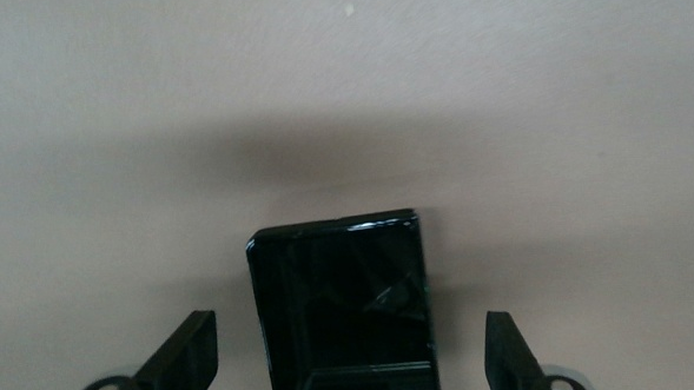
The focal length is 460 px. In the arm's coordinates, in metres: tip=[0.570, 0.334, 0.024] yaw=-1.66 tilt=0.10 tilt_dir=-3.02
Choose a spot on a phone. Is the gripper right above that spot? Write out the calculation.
Phone: at (342, 316)
Going straight down, the gripper lands at: (354, 289)
Error right in the picture ≈ -0.006 m
Error up in the picture ≈ -0.012 m
Picture right, in the arm's axes = (cos(yaw), sin(yaw)) = (cos(-1.66), sin(-1.66)) = (-0.089, -0.996)
Picture up, in the arm's axes = (-sin(yaw), cos(yaw)) = (0.996, -0.089)
Move = error right × picture right + error up × picture up = -0.006 × (-0.089, -0.996) + (-0.012) × (0.996, -0.089) = (-0.011, 0.007) m
Target = tip + move = (0.570, 0.334) + (-0.011, 0.007) = (0.559, 0.341) m
Distance to move = √((-0.011)² + 0.007²) = 0.013 m
Lined up (within 0.02 m)? 0.013 < 0.02, so yes
